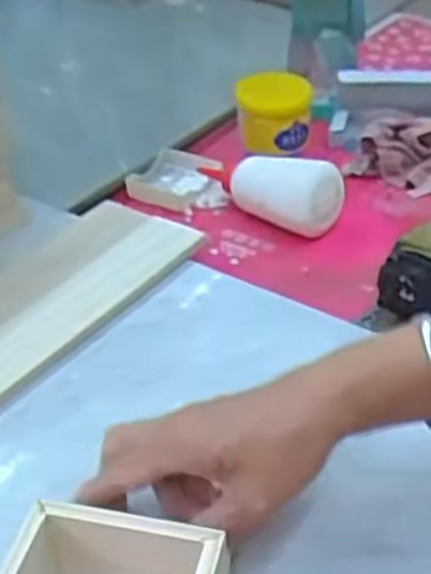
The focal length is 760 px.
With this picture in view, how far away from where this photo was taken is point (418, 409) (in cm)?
37.8

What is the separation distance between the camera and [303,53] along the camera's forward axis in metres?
0.896

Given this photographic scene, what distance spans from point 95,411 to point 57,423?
0.088ft

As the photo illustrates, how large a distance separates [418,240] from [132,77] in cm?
61.4

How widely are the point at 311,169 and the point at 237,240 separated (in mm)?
90

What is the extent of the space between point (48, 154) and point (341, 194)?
36.8cm

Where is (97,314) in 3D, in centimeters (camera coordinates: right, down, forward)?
(-9.2, 2.2, 59.7)

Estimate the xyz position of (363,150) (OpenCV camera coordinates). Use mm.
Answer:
(148, -133, 779)

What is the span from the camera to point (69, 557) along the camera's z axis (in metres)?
0.391

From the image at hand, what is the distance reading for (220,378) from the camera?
54.2cm

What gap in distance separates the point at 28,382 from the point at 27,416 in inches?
1.18

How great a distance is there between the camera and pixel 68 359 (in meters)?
0.550

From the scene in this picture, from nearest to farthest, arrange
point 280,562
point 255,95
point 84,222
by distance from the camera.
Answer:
1. point 280,562
2. point 84,222
3. point 255,95

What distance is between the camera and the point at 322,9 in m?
0.869

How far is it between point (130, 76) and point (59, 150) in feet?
0.674

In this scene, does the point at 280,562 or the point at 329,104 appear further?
the point at 329,104

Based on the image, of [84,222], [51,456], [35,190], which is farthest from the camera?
[35,190]

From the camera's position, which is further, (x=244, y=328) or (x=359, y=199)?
(x=359, y=199)

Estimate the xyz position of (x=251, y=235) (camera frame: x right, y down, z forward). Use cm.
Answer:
(3.3, -4.6, 71.1)

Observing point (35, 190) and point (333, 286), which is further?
point (35, 190)

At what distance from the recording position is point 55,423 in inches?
19.67

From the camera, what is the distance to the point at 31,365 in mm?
541

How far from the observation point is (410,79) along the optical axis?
33.10 inches
